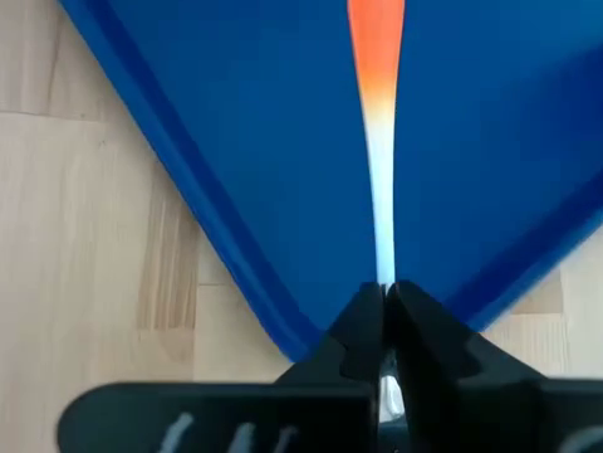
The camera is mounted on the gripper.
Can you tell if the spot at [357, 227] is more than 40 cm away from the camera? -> no
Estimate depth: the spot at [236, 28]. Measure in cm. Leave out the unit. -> 23.3
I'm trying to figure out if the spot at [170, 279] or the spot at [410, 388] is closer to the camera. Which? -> spot at [410, 388]
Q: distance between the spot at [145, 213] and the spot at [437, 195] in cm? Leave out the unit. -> 16.4
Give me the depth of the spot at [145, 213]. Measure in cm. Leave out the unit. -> 20.9
